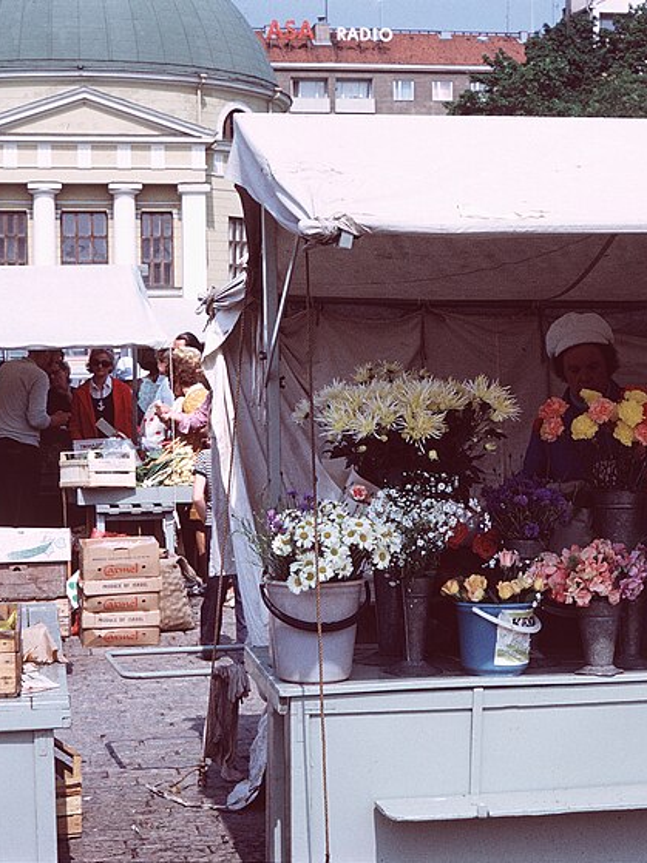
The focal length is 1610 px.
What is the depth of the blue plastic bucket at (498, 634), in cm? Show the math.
Opposite edges: (457, 627), (541, 627)
Actual size ≈ 28.4 cm
Apparent size = 541 − 457 = 84 px
Distance from the camera = focal length × actual size / apparent size = 1610 × 28.4 / 84 = 544.3 cm
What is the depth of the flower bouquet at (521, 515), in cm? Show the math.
Opposite edges: (485, 506), (570, 506)
Actual size ≈ 30.4 cm
Apparent size = 570 − 485 = 85 px
Distance from the camera = focal length × actual size / apparent size = 1610 × 30.4 / 85 = 575.8 cm
